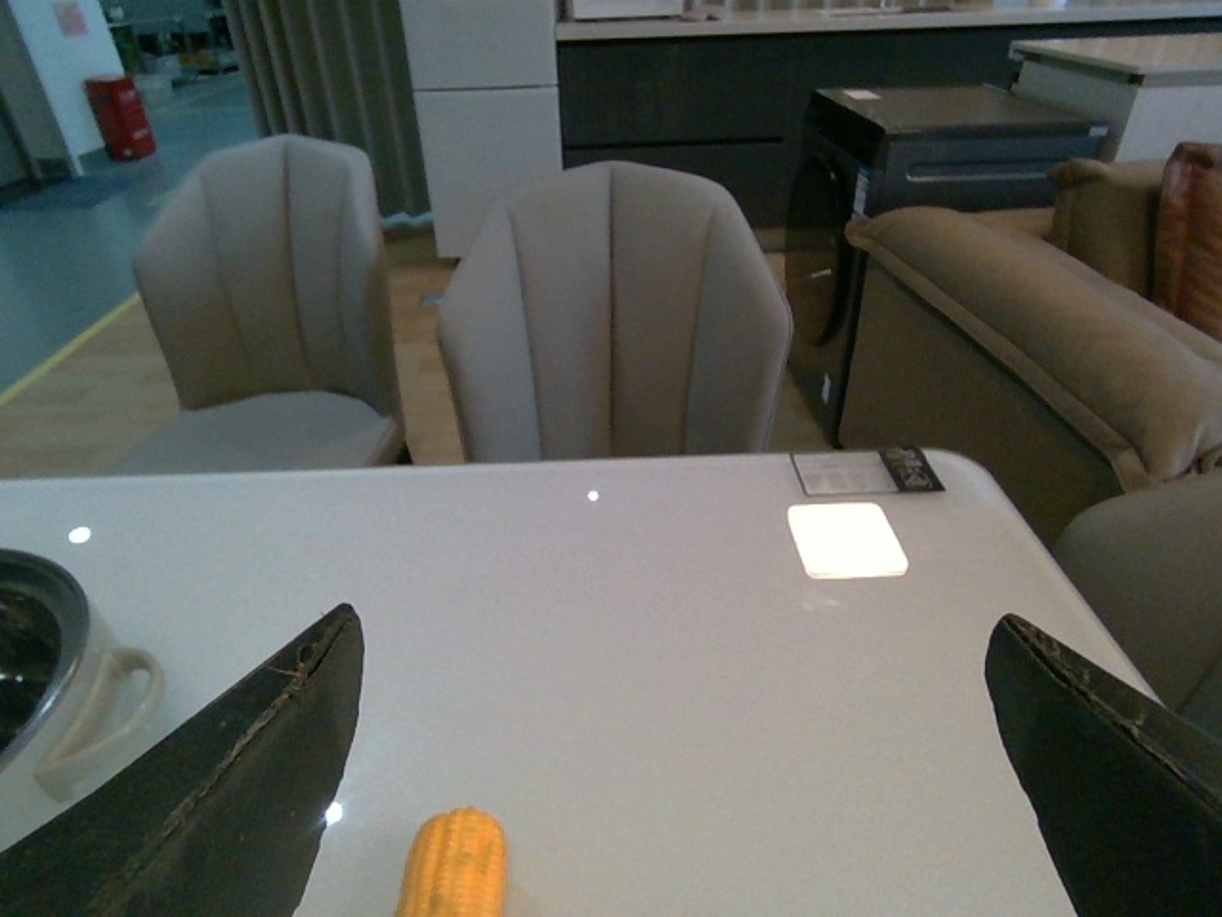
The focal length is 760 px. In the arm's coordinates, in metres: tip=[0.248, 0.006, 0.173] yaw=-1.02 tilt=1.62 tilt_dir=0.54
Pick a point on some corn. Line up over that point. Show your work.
Corn: at (455, 877)
Where the gripper would land: below the image
Error right in the image ≈ -0.090 m
Error up in the image ≈ 0.150 m
Image right, in the arm's axes = (cos(yaw), sin(yaw)) = (cos(-1.02), sin(-1.02)) = (0.523, -0.852)
Image up, in the arm's axes = (-sin(yaw), cos(yaw)) = (0.852, 0.523)
Move = error right × image right + error up × image up = -0.090 × (0.523, -0.852) + 0.150 × (0.852, 0.523) = (0.081, 0.155) m
Target = tip + move = (0.248, 0.006) + (0.081, 0.155) = (0.329, 0.161) m
Length of the move = √(0.081² + 0.155²) = 0.175 m
Lined up before the move (within 0.02 m)? 0.175 ≥ 0.02, so no
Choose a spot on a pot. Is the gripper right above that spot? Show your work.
Pot: at (83, 696)
Where the gripper would land: below the image
Error right in the image ≈ -0.274 m
Error up in the image ≈ 0.200 m
Image right, in the arm's axes = (cos(yaw), sin(yaw)) = (cos(-1.02), sin(-1.02)) = (0.523, -0.852)
Image up, in the arm's axes = (-sin(yaw), cos(yaw)) = (0.852, 0.523)
Move = error right × image right + error up × image up = -0.274 × (0.523, -0.852) + 0.200 × (0.852, 0.523) = (0.027, 0.338) m
Target = tip + move = (0.248, 0.006) + (0.027, 0.338) = (0.275, 0.344) m
Length of the move = √(0.027² + 0.338²) = 0.339 m
Lined up (within 0.02 m)? 0.339 ≥ 0.02, so no
